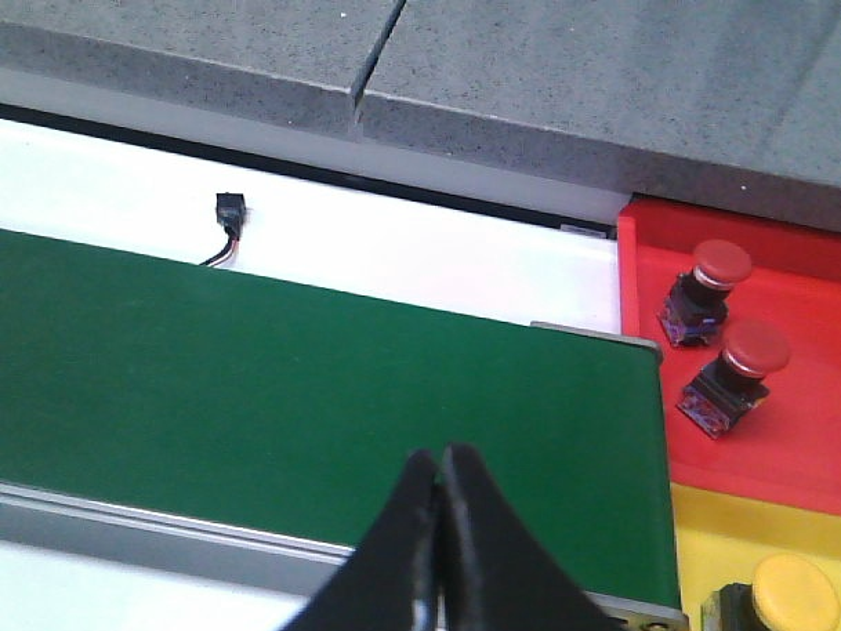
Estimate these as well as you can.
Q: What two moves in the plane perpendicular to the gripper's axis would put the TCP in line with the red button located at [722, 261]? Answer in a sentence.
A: The sideways and vertical offset from the gripper's axis to the red button located at [722, 261] is 17.6cm to the right and 5.0cm down.
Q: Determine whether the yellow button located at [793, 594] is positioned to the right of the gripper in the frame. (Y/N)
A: Y
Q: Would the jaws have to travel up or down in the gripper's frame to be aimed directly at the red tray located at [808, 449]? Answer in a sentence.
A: To aim directly at the red tray located at [808, 449], the end effector must shift, in its own frame, down.
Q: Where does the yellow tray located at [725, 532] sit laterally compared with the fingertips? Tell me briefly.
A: About 15.9cm to the right.
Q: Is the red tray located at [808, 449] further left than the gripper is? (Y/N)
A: N
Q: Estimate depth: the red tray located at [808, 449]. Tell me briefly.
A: 43.7cm, roughly.
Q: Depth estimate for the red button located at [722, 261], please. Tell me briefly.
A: Maybe 43.5cm.
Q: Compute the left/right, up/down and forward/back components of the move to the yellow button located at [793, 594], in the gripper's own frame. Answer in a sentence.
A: Go 15.1cm to the right, 14.8cm down and 14.0cm forward.
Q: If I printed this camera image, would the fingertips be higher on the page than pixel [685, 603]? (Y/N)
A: Y.
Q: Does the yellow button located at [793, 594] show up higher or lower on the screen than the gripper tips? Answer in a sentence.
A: In the photo, the yellow button located at [793, 594] appears lower than the gripper tips.
